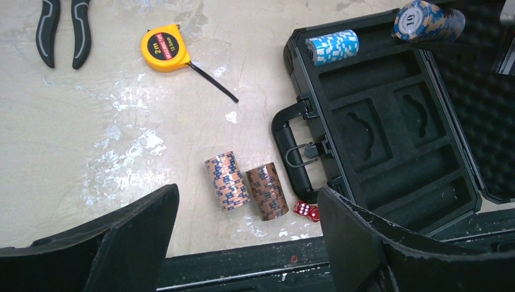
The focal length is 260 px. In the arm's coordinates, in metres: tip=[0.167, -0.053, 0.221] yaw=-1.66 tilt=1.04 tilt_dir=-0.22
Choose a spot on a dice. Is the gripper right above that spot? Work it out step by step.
Dice: at (305, 209)
Going straight down, the gripper lands at: (222, 193)
Offset right in the image ≈ 0.116 m
Offset up in the image ≈ -0.022 m
Image right, in the arm's axes = (cos(yaw), sin(yaw)) = (cos(-1.66), sin(-1.66)) = (-0.089, -0.996)
Image up, in the arm's axes = (-sin(yaw), cos(yaw)) = (0.996, -0.089)
Move = offset right * image right + offset up * image up = 0.116 * (-0.089, -0.996) + (-0.022) * (0.996, -0.089) = (-0.032, -0.114) m
Target = tip + move = (0.167, -0.053) + (-0.032, -0.114) = (0.135, -0.167) m
Length of the move = sqrt((-0.032)^2 + (-0.114)^2) = 0.118 m
Lined up (within 0.02 m)? 0.118 >= 0.02, so no
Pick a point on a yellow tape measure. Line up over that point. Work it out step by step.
Yellow tape measure: at (163, 47)
Going straight down, the gripper lands at: (222, 193)
Offset right in the image ≈ -0.082 m
Offset up in the image ≈ 0.189 m
Image right, in the arm's axes = (cos(yaw), sin(yaw)) = (cos(-1.66), sin(-1.66)) = (-0.089, -0.996)
Image up, in the arm's axes = (-sin(yaw), cos(yaw)) = (0.996, -0.089)
Move = offset right * image right + offset up * image up = -0.082 * (-0.089, -0.996) + 0.189 * (0.996, -0.089) = (0.196, 0.065) m
Target = tip + move = (0.167, -0.053) + (0.196, 0.065) = (0.363, 0.012) m
Length of the move = sqrt(0.196^2 + 0.065^2) = 0.206 m
Lined up before moving (within 0.02 m)? 0.206 >= 0.02, so no
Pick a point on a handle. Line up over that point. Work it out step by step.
Handle: at (47, 38)
Going straight down, the gripper lands at: (222, 193)
Offset right in the image ≈ -0.223 m
Offset up in the image ≈ 0.189 m
Image right, in the arm's axes = (cos(yaw), sin(yaw)) = (cos(-1.66), sin(-1.66)) = (-0.089, -0.996)
Image up, in the arm's axes = (-sin(yaw), cos(yaw)) = (0.996, -0.089)
Move = offset right * image right + offset up * image up = -0.223 * (-0.089, -0.996) + 0.189 * (0.996, -0.089) = (0.208, 0.205) m
Target = tip + move = (0.167, -0.053) + (0.208, 0.205) = (0.375, 0.152) m
Length of the move = sqrt(0.208^2 + 0.205^2) = 0.292 m
Lined up before moving (within 0.02 m)? 0.292 >= 0.02, so no
